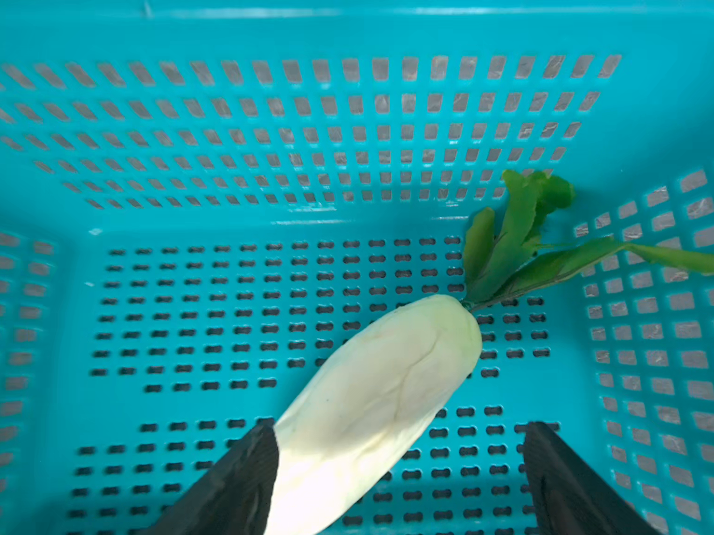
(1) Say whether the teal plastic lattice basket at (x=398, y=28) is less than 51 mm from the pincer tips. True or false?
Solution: False.
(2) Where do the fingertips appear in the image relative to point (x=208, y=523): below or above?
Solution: Above.
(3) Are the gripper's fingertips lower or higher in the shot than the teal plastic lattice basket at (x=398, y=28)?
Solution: Lower.
